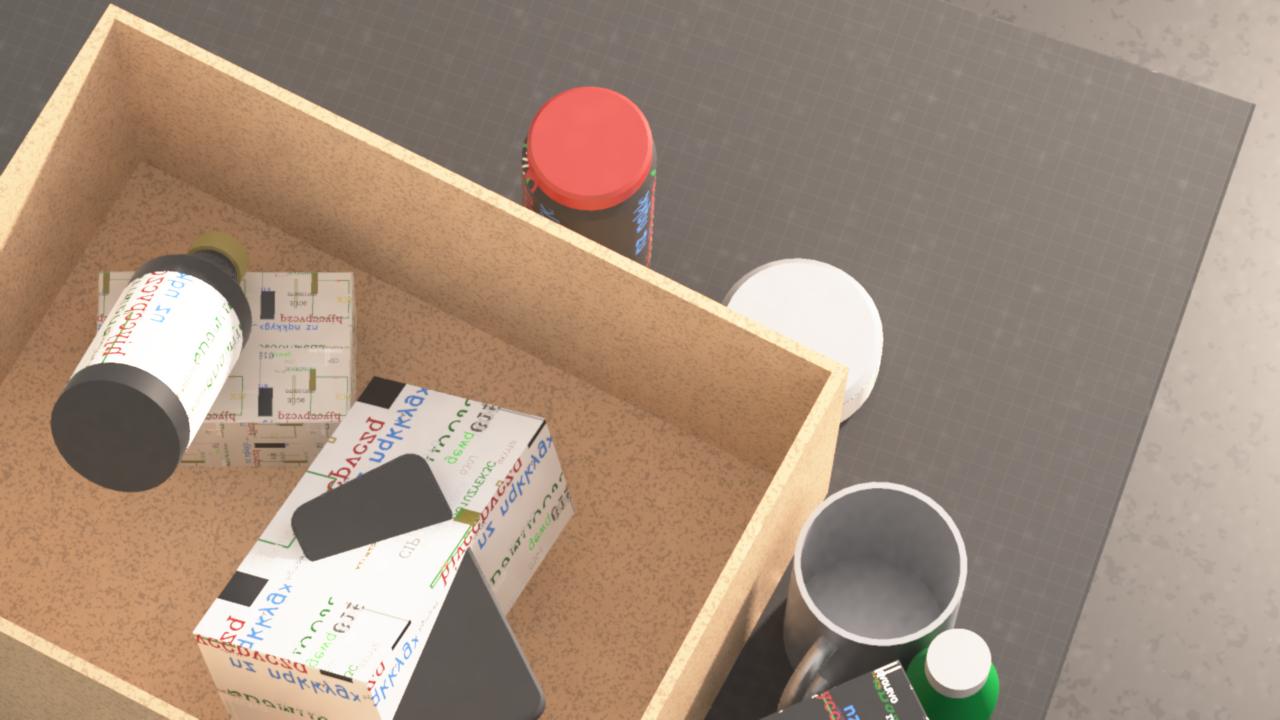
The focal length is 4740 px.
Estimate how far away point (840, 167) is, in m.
2.451
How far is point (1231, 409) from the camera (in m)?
3.083
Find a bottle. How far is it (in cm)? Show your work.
Pixel: (155, 367)
Edge pixels: (103, 324), (218, 392)
Apparent size = √((218 - 103)² + (392 - 324)²) = 134 px
Real size ≈ 6.3 cm
Depth = focal length · real size / apparent size = 4740 · 6.3 / 134 = 222.9 cm
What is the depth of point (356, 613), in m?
2.222
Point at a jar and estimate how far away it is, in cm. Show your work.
Pixel: (593, 169)
Edge pixels: (584, 236), (593, 87)
Apparent size = √((593 - 584)² + (236 - 87)²) = 149 px
Real size ≈ 7.2 cm
Depth = focal length · real size / apparent size = 4740 · 7.2 / 149 = 229.0 cm
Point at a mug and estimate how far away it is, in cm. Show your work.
Pixel: (869, 585)
Edge pixels: (789, 590), (956, 616)
Apparent size = √((956 - 789)² + (616 - 590)²) = 169 px
Real size ≈ 8.0 cm
Depth = focal length · real size / apparent size = 4740 · 8.0 / 169 = 224.4 cm
